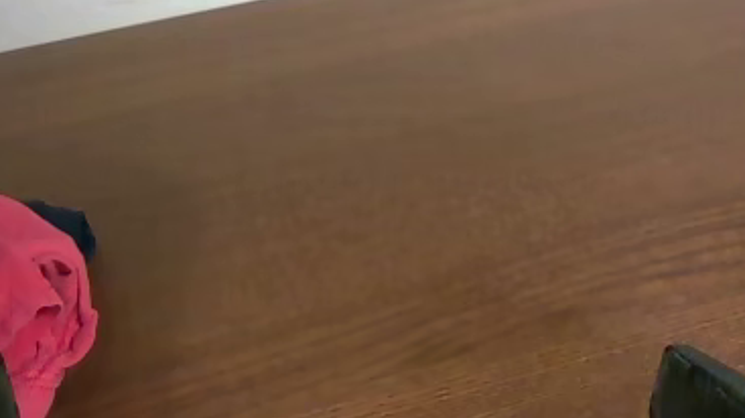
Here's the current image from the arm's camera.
the red garment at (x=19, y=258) horizontal side vs hand = Left.
